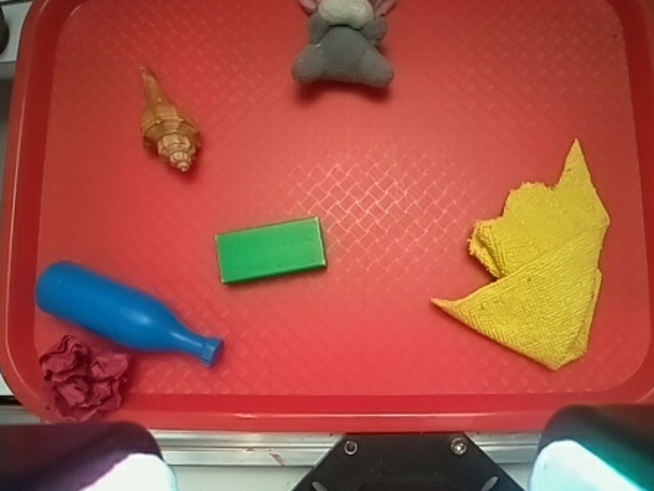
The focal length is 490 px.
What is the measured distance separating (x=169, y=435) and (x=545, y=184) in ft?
0.893

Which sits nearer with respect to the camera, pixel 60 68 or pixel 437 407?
pixel 437 407

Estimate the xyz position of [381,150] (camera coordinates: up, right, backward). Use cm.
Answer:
(5.8, 3.3, -30.1)

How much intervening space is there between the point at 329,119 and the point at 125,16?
0.513 feet

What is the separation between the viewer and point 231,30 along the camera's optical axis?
319mm

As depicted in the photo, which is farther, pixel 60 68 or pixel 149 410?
pixel 60 68

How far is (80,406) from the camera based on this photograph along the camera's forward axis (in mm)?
269

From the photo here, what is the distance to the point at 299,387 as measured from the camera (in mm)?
283

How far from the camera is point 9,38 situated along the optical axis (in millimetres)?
329

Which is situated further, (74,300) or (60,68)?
(60,68)

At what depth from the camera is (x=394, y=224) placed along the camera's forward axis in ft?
0.964

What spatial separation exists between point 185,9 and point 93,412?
0.853 ft

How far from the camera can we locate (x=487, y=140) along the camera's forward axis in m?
0.299

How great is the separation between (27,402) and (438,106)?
306mm

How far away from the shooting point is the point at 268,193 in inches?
11.84

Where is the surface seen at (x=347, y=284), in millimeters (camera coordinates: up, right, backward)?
(-23, 12, -290)

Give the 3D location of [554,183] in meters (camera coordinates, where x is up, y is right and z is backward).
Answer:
(0.039, 0.139, -0.293)

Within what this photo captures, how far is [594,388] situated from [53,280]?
323 millimetres

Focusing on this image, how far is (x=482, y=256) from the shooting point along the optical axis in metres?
0.281

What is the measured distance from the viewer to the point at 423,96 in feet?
1.001

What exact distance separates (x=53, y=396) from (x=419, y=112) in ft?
0.906
